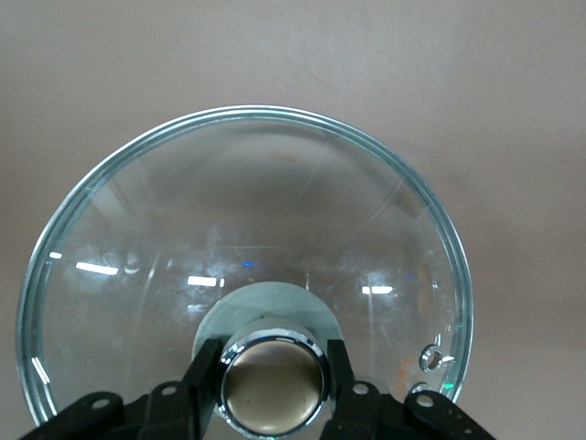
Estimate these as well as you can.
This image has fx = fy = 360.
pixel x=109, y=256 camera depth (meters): 0.204
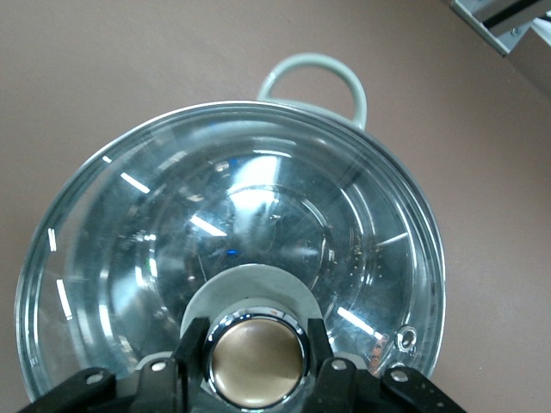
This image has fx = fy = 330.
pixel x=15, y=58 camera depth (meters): 0.299
